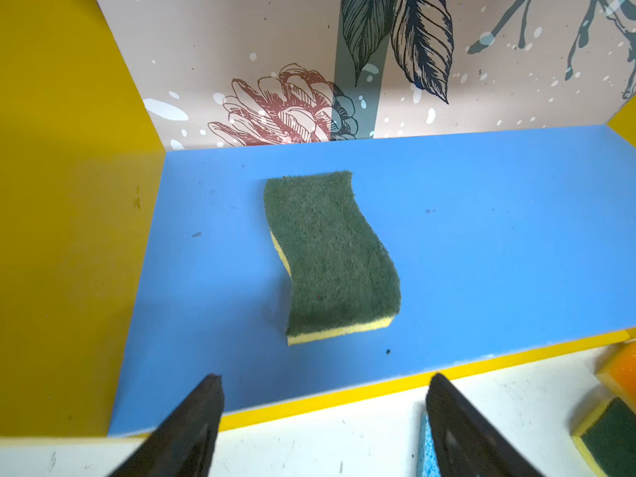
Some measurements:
Q: Give me the range from the camera to the spot at (549, 218).
Options: 0.45 m | 0.23 m
A: 0.23 m
Q: Tell me how far it is between the spot at (436, 212) and the spot at (381, 154).
Options: 0.01 m | 0.04 m | 0.08 m | 0.02 m
A: 0.08 m
Q: Would you say the spot at (107, 91) lies more than 0.12 m from where the camera is?
Options: No | Yes
A: Yes
Q: I'm trying to tell which is farther from the camera, the spot at (302, 351) or the spot at (436, 212).
Options: the spot at (302, 351) | the spot at (436, 212)
A: the spot at (436, 212)
Q: Depth reading at the spot at (161, 85)?
Options: 0.59 m | 0.28 m | 0.41 m | 0.20 m
A: 0.41 m
